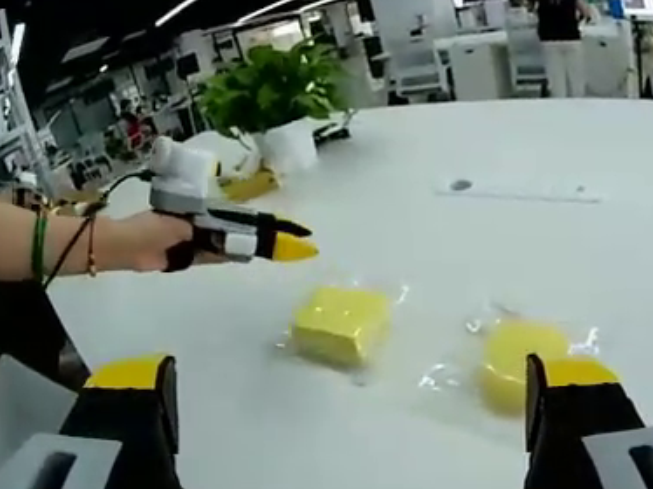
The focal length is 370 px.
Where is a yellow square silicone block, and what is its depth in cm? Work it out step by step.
Pixel: (341, 325)
Opposite edges: (294, 320), (384, 332)
Size in the image = √((384 - 294)² + (332 - 320)²) = 91 px
True size ≈ 9.4 cm
Distance from the camera = focal length · true size / size in the image = 370 · 9.4 / 91 = 38.2 cm
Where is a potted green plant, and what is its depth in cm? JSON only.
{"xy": [268, 98], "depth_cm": 73.8}
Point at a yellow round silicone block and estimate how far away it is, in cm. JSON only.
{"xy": [512, 339], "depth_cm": 27.6}
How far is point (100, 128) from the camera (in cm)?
497.4
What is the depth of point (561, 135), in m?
0.72
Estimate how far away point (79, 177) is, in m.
4.76
